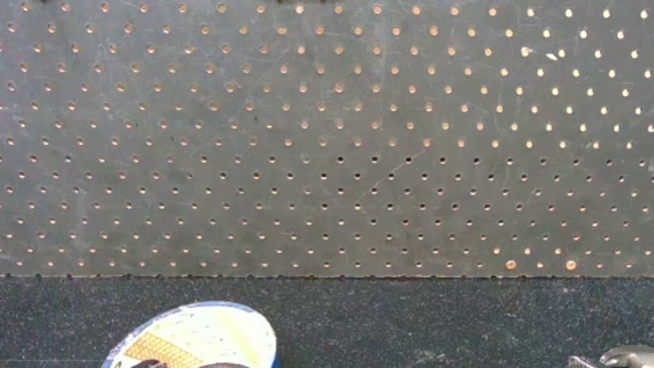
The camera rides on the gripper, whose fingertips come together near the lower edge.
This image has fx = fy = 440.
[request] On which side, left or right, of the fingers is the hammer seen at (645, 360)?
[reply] For the hammer seen at (645, 360), it's right.
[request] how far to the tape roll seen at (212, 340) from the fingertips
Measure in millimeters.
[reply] Distance is 212 mm.
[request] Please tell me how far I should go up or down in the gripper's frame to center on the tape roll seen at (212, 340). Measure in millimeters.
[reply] It's 122 mm down in the gripper's frame.
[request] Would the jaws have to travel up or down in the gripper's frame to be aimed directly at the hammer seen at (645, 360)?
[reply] It's down.
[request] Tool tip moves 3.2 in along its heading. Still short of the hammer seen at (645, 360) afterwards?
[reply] Yes.
